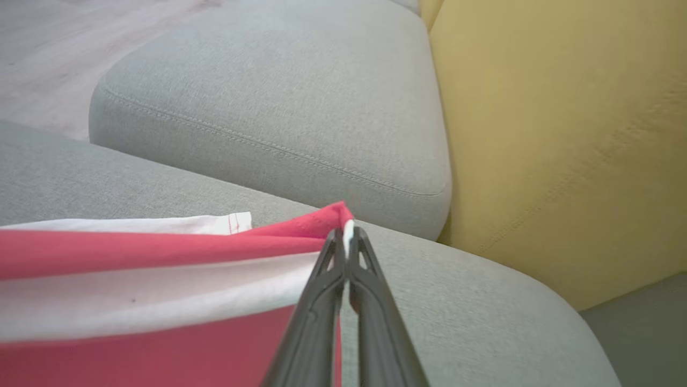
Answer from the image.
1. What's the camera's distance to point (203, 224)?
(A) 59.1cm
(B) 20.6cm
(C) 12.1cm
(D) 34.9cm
(B)
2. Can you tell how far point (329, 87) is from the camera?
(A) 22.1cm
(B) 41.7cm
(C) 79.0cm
(B)
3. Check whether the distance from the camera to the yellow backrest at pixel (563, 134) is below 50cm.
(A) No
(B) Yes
(B)
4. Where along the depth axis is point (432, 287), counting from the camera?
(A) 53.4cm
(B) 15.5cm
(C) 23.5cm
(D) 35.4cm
(C)
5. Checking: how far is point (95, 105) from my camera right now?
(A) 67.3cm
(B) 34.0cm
(B)
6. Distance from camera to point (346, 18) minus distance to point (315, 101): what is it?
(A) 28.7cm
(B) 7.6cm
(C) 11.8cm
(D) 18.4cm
(A)
